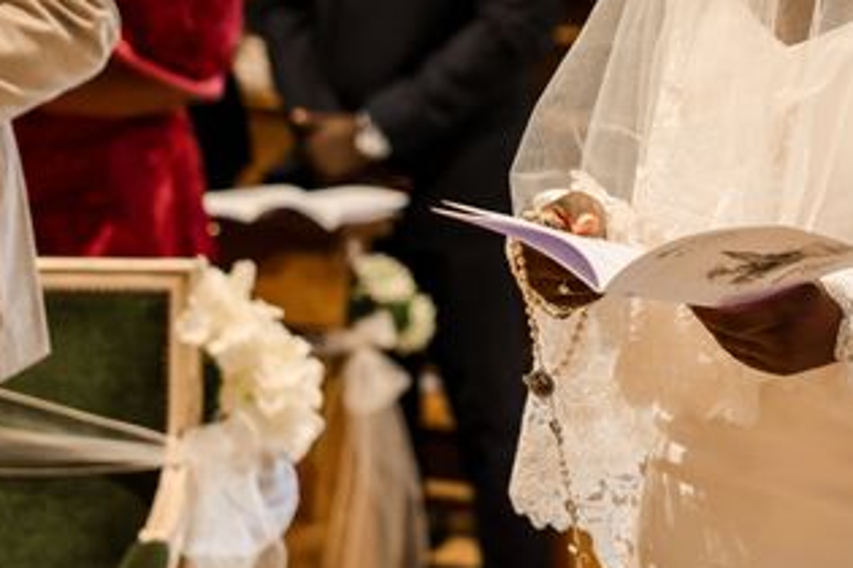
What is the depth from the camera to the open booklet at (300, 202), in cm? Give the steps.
Edge pixels: (205, 207), (402, 209)
Actual size across the line of sight ≈ 32.2 cm
Size in pixels = sqrt((402 - 205)^2 + (209 - 207)^2) = 197 px
Focal length ≈ 2900 px
Distance from the camera = focal length * actual size / size in pixels = 2900 * 32.2 / 197 = 474.0 cm
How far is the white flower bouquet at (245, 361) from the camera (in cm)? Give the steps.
Edge pixels: (193, 279), (310, 446)
Actual size across the line of sight ≈ 25.8 cm
Size in pixels = sqrt((310 - 193)^2 + (446 - 279)^2) = 204 px
Distance from the camera = focal length * actual size / size in pixels = 2900 * 25.8 / 204 = 366.8 cm
